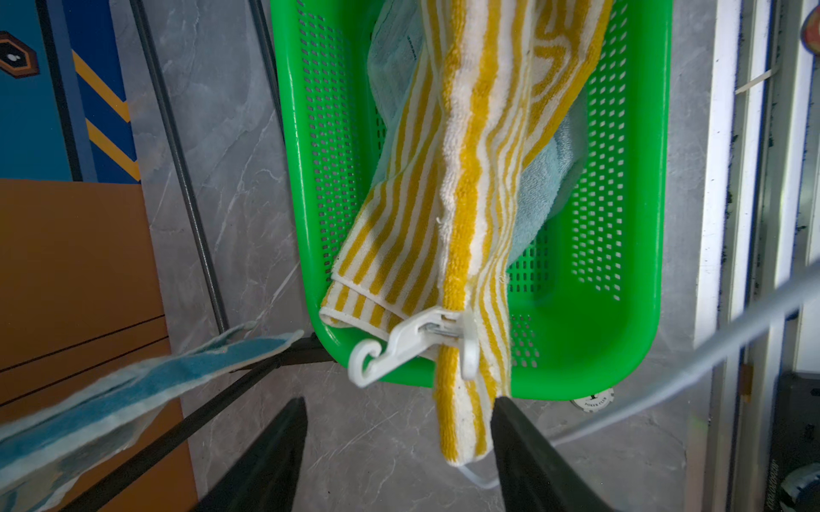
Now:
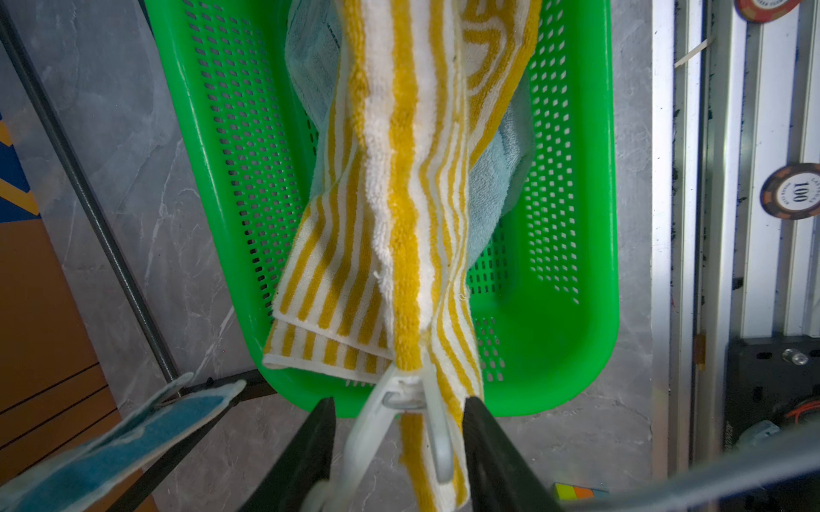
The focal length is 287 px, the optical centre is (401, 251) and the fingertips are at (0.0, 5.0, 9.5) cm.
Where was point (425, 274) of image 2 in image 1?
[479, 226]
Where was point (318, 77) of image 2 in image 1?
[394, 80]
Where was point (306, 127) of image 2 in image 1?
[375, 126]
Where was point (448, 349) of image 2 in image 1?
[485, 319]
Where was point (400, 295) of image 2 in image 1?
[456, 238]
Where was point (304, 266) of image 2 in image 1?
[363, 239]
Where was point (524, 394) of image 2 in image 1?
[555, 380]
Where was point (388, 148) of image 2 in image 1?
[468, 110]
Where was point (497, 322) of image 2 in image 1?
[533, 319]
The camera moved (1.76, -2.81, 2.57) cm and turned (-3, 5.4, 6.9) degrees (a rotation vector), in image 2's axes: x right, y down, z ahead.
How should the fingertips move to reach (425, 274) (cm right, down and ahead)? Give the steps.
Same point in image 1: (479, 226)
Lens distortion: small
Without the rotation = (479, 226) rotated by (3, -5.4, -6.9) degrees = (447, 204)
Shift in y = 204 − 274 = -70 px
Pixels from centre = 204 − 251 = -47 px
Depth = (focal length × move down − pixels from centre × move ahead) / shift = (287 × (-2.81) − (-47) × 2.57) / (-70) = (-806.47 − (-120.79)) / (-70) = -685.68 / (-70) = 9.8 cm
Right of the camera = (x − centre x) × depth / focal length = (425 − 401) × 9.8 / 287 = 0.8 cm
Down from the camera = (y − centre y) × depth / focal length = (274 − 251) × 9.8 / 287 = 0.8 cm
Offset = (right, down, depth) − fingertips = (0.8, 0.8, 9.8) − (0.0, 5.0, 9.5) = (0.8, -4.2, 0.3) cm
Between the fingers? no
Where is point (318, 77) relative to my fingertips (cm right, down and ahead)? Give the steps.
Same point in image 1: (394, 80)
Lens distortion: small
Without the rotation = (394, 80) rotated by (3, -5.4, -6.9) degrees = (344, 61)
Shift in x = 344 − 318 = 26 px
Pixels from centre = 344 − 401 = -57 px
Depth = (focal length × move right − pixels from centre × move ahead) / shift = (287 × 1.76 − (-57) × 2.57) / 26 = (505.12 − (-146.49)) / 26 = 651.61 / 26 = 25.1 cm
Right of the camera ≈ -7.2 cm
Down from the camera ≈ -14.3 cm
Offset = (right, down, depth) − fingertips = (-7.2, -14.3, 25.1) − (0.0, 5.0, 9.5) = (-7.2, -19.3, 15.6) cm
Between the fingers? no
